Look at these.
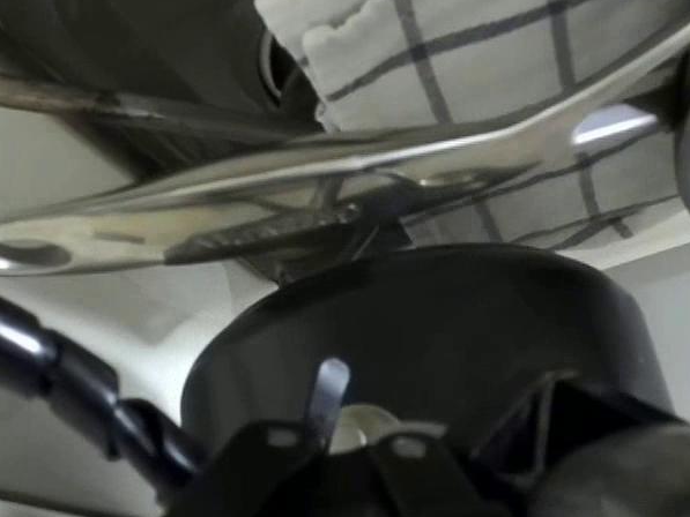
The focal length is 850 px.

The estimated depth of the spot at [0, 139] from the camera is 30.2 cm.
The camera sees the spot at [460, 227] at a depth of 32.4 cm.
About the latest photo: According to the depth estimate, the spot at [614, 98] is 20.6 cm from the camera.
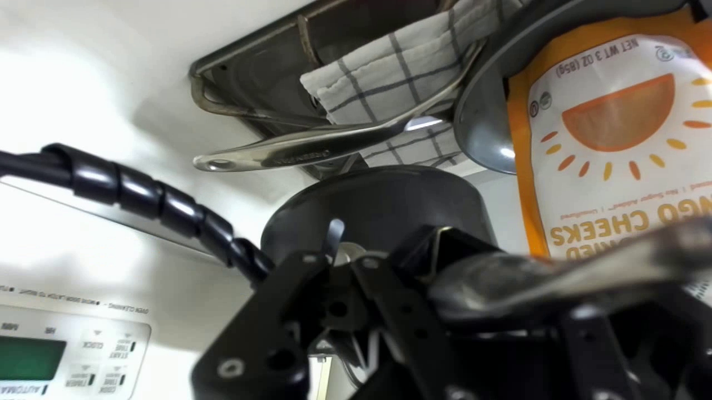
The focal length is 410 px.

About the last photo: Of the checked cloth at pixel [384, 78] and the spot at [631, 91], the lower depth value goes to the spot at [631, 91].
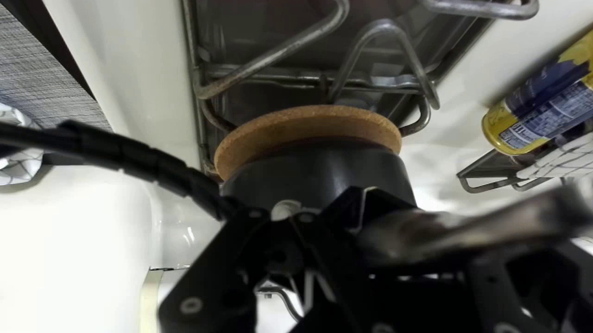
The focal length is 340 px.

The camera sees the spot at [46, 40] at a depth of 43.6 cm.
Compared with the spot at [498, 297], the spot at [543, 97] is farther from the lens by 20.5 cm.
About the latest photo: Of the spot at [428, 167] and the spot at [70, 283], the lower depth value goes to the spot at [428, 167].
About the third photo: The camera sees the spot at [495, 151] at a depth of 45.5 cm.
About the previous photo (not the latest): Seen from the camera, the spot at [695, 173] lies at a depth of 22.4 cm.
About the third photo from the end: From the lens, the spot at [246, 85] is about 29.1 cm away.
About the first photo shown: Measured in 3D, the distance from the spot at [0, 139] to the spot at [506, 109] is 17.3 cm.
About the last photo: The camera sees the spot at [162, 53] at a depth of 24.9 cm.
